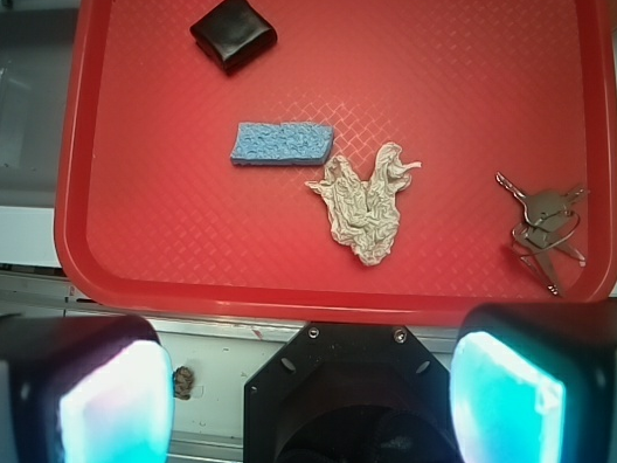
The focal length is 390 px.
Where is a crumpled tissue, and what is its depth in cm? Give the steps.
Position in the image: (367, 208)
Edges: (332, 236), (401, 152)
Apparent size = sqrt((401 - 332)^2 + (236 - 152)^2) = 109 px
True size ≈ 7.3 cm
Depth = focal length * true size / apparent size = 390 * 7.3 / 109 = 26.1 cm
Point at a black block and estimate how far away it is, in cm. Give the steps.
Position in the image: (231, 29)
Edges: (208, 56), (258, 14)
Apparent size = sqrt((258 - 208)^2 + (56 - 14)^2) = 65 px
True size ≈ 4.9 cm
Depth = focal length * true size / apparent size = 390 * 4.9 / 65 = 29.4 cm
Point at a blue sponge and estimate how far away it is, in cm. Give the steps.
Position in the image: (282, 142)
Edges: (235, 143), (332, 144)
Apparent size = sqrt((332 - 235)^2 + (144 - 143)^2) = 97 px
True size ≈ 6.9 cm
Depth = focal length * true size / apparent size = 390 * 6.9 / 97 = 27.7 cm
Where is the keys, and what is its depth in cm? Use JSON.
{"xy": [543, 222], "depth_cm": 27.1}
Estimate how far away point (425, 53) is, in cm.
29.3
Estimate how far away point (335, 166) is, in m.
0.262
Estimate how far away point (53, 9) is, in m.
0.312
